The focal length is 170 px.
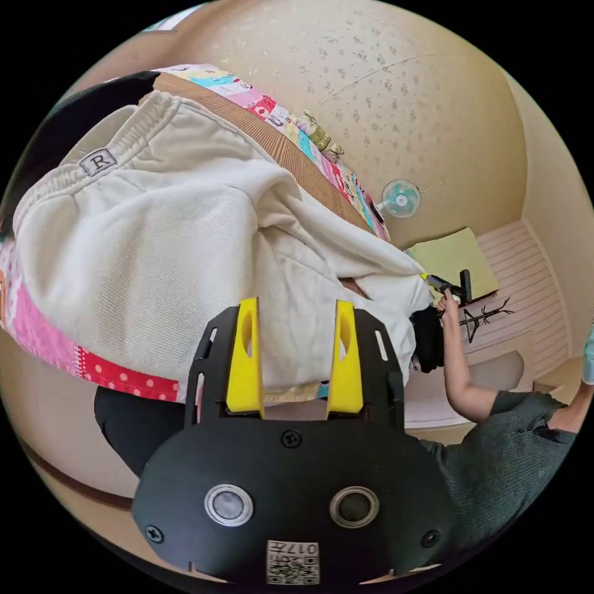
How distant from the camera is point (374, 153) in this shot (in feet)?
4.178

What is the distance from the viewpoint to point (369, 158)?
4.357ft

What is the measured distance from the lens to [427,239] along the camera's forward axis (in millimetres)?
2216

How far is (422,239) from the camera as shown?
2.239 meters

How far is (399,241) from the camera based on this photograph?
92.26 inches

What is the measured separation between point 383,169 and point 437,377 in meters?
2.788

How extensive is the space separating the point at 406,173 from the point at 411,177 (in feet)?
0.280

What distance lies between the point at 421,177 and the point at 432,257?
120.5 cm

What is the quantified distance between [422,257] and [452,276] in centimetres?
53.6

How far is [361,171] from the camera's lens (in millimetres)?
1477

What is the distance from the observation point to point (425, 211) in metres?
1.792

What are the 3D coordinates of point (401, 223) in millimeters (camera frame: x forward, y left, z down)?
(2052, -1413, -1100)

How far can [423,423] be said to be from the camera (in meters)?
1.890

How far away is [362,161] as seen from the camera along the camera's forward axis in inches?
54.32

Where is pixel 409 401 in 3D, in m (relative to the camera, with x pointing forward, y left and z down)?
(2.156, -1.723, 1.557)

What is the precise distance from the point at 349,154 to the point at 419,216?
1.302 meters

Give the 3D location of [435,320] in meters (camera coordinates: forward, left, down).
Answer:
(0.883, -0.833, 0.109)

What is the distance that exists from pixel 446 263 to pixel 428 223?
63.8 centimetres
